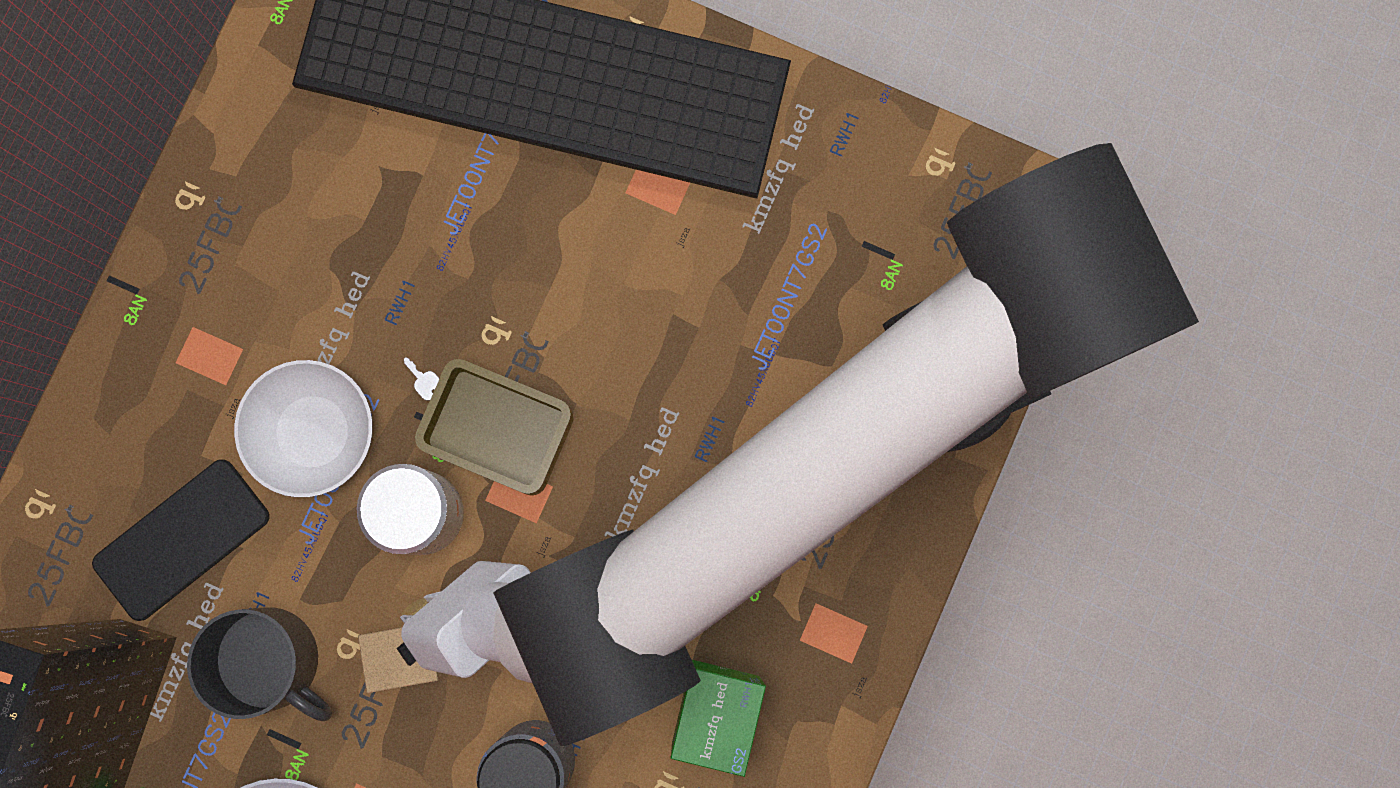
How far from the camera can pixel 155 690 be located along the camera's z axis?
1410 millimetres

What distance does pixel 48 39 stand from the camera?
1395mm

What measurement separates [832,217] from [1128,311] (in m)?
0.640

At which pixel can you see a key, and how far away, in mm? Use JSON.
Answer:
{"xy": [423, 380], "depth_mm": 1448}

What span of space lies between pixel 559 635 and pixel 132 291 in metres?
0.656

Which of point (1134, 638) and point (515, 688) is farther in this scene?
point (1134, 638)

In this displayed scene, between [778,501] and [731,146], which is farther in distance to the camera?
[731,146]

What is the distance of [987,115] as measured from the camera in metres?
2.296

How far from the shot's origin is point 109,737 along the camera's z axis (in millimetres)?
1327

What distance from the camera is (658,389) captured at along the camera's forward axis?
1.451 metres

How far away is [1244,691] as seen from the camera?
2.211 m

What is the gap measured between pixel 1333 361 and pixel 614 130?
126.5 cm

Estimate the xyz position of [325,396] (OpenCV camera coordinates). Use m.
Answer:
(-0.334, 0.002, 1.443)

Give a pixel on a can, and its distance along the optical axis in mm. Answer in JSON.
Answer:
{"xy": [409, 510], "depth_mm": 1328}

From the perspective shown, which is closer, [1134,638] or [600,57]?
[600,57]

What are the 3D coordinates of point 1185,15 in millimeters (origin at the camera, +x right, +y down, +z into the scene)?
(694, -541, 2314)

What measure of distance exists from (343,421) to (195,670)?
248mm

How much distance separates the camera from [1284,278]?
2.274m

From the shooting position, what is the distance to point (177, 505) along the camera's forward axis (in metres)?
1.429
